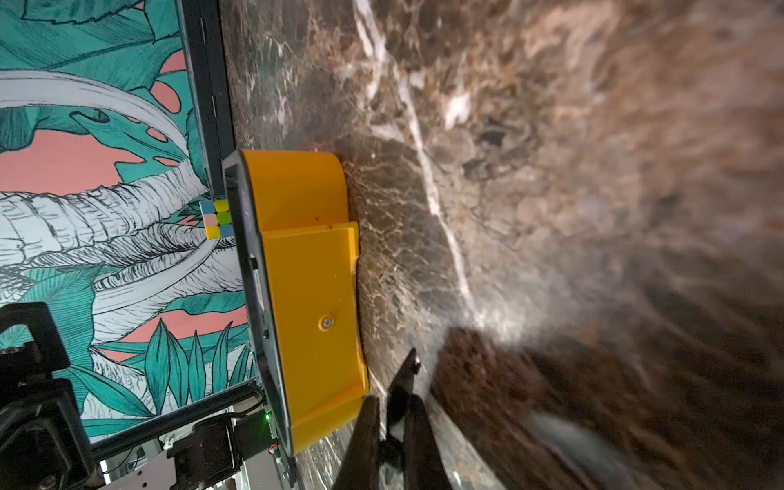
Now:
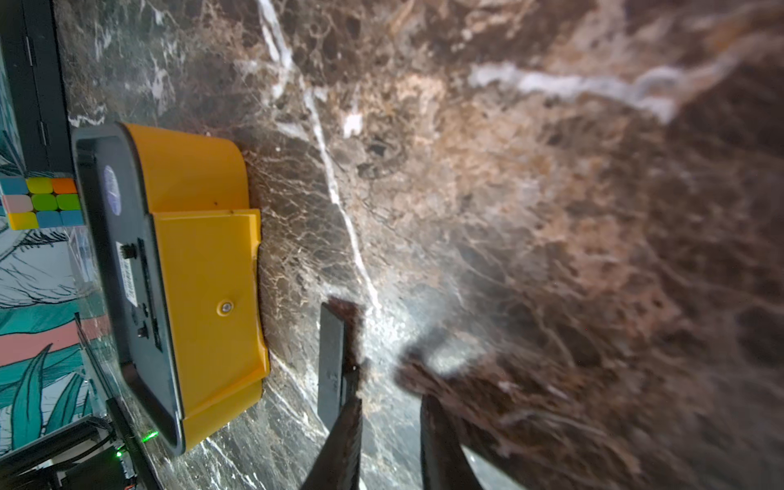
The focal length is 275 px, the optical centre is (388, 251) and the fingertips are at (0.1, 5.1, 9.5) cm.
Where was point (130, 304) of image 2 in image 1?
[260, 307]
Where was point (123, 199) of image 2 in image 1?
[250, 218]
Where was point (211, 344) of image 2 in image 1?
[314, 358]
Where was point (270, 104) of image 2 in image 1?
[365, 107]
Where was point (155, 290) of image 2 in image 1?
[266, 302]
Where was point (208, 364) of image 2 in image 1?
[311, 376]
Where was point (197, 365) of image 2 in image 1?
[301, 376]
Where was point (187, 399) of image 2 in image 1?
[292, 409]
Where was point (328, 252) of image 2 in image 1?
[426, 274]
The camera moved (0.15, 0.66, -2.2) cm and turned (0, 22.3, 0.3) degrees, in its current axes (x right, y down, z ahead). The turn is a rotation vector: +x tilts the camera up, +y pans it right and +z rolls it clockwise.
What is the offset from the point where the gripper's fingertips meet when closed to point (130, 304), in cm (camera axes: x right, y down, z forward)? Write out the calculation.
Same point in image 1: (260, 307)
Lens distortion: small
Corrected for the turn = (260, 307) rotated by (0, -22.3, -0.3) degrees = (91, 327)
Disparity in x = 91 − 130 = -39 px
Pixels from centre = 91 − 388 = -297 px
Depth = (focal length × move right − pixels from centre × move ahead) / disparity = (275 × 0.15 − (-297) × (-2.2)) / (-39) = (41.25 − 653.4) / (-39) = -612.15 / (-39) = 15.7 cm
Right of the camera ≈ -14.8 cm
Down from the camera ≈ 2.8 cm
From the fingertips = (right, down, depth) − fingertips = (-14.8, 2.8, 15.7) − (0.1, 5.1, 9.5) = (-14.9, -2.3, 6.2) cm
Is that point where the fingertips would close? no
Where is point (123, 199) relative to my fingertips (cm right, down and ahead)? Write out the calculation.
Same point in image 1: (250, 218)
Lens distortion: small
Corrected for the turn = (250, 218) rotated by (0, -22.3, -0.3) degrees = (72, 207)
Disparity in x = 72 − 123 = -51 px
Pixels from centre = 72 − 388 = -316 px
Depth = (focal length × move right − pixels from centre × move ahead) / disparity = (275 × 0.15 − (-316) × (-2.2)) / (-51) = (41.25 − 695.2) / (-51) = -653.95 / (-51) = 12.8 cm
Right of the camera = (x − centre x) × depth / focal length = (123 − 388) × 12.8 / 275 = -12.3 cm
Down from the camera = (y − centre y) × depth / focal length = (199 − 251) × 12.8 / 275 = -2.4 cm
From the fingertips = (right, down, depth) − fingertips = (-12.3, -2.4, 12.8) − (0.1, 5.1, 9.5) = (-12.4, -7.5, 3.3) cm
Is that point where the fingertips would close? no
